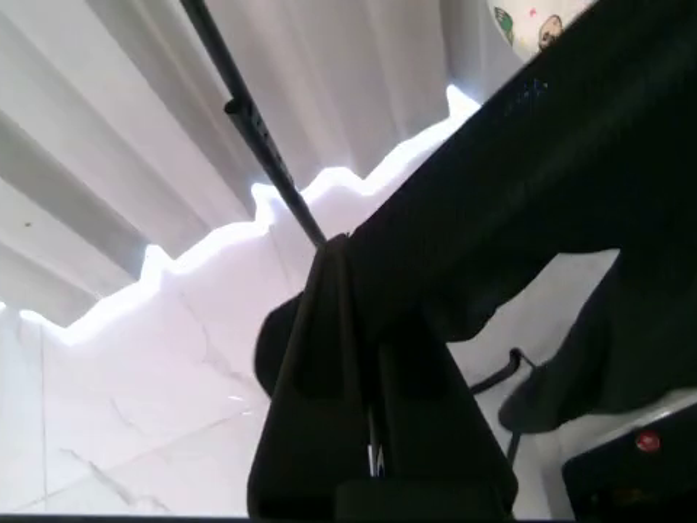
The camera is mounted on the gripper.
| the spot at pixel (674, 490) camera depth | 727 mm |
| further back: the spot at pixel (219, 411) or the spot at pixel (58, 39) | the spot at pixel (219, 411) |
| the spot at pixel (217, 218) depth from viewpoint | 1439 mm |
| the spot at pixel (61, 456) camera distance | 1214 mm |
| distance from the spot at pixel (22, 480) to the spot at pixel (674, 490) | 1490 mm |
